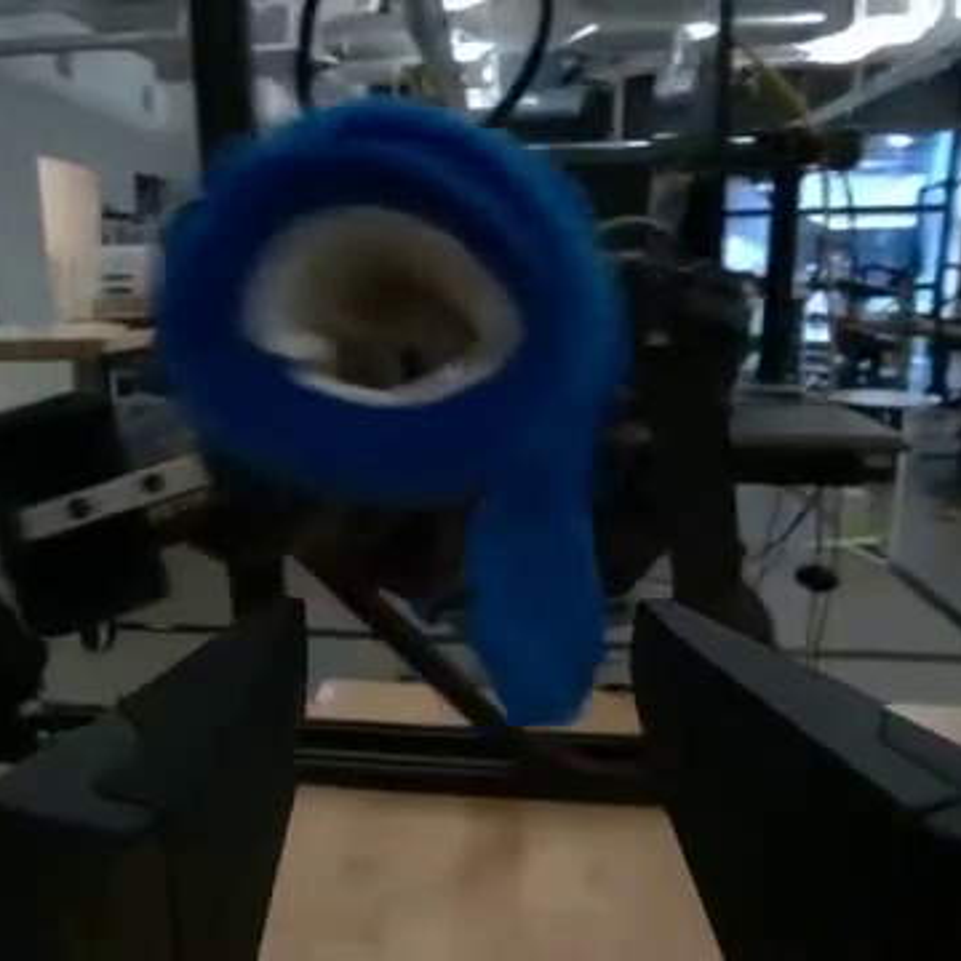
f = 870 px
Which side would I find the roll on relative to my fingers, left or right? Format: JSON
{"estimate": "left"}
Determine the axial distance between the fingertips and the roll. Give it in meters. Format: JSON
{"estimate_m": 0.009}
